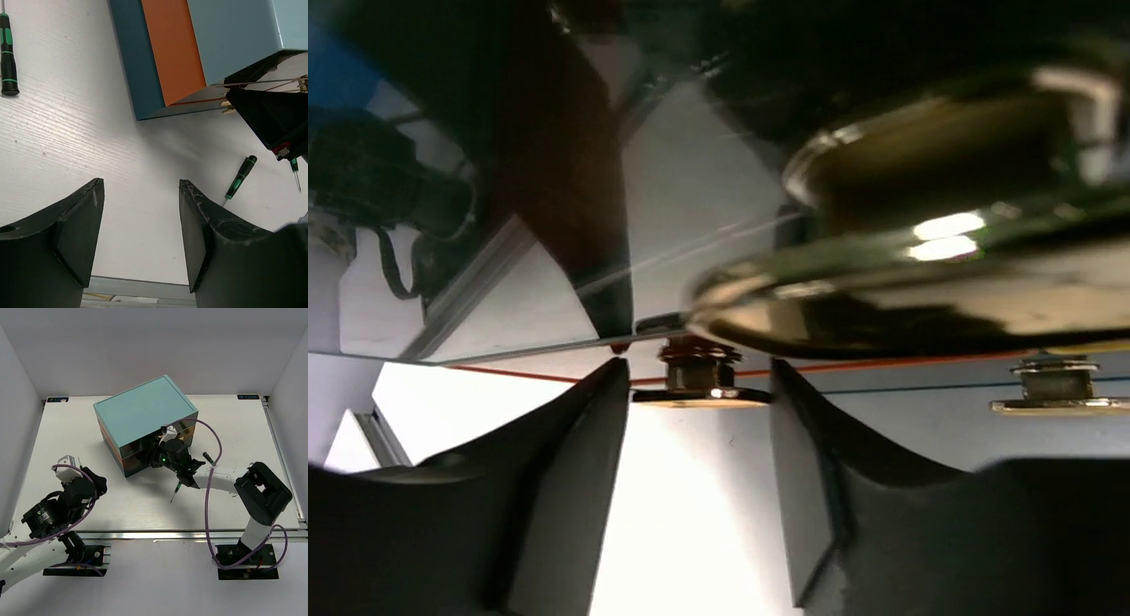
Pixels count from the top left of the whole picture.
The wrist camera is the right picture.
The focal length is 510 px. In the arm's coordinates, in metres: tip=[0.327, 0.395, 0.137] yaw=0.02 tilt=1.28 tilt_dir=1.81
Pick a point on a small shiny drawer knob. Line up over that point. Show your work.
Small shiny drawer knob: at (700, 387)
Going straight down, the gripper lands at: (697, 371)
Offset right in the picture ≈ 0.002 m
Offset up in the picture ≈ -0.005 m
Picture right, in the arm's axes = (cos(yaw), sin(yaw)) = (cos(0.02), sin(0.02)) = (1.000, 0.020)
Picture up, in the arm's axes = (-sin(yaw), cos(yaw)) = (-0.020, 1.000)
Move = offset right · picture right + offset up · picture up = 0.002 · (1.000, 0.020) + (-0.005) · (-0.020, 1.000) = (0.002, -0.005) m
New position = tip + move = (0.327, 0.395) + (0.002, -0.005) = (0.329, 0.390) m
Length of the move = √(0.002² + (-0.005)²) = 0.005 m
Lined up before moving (within 0.02 m)? 0.005 < 0.02, so yes
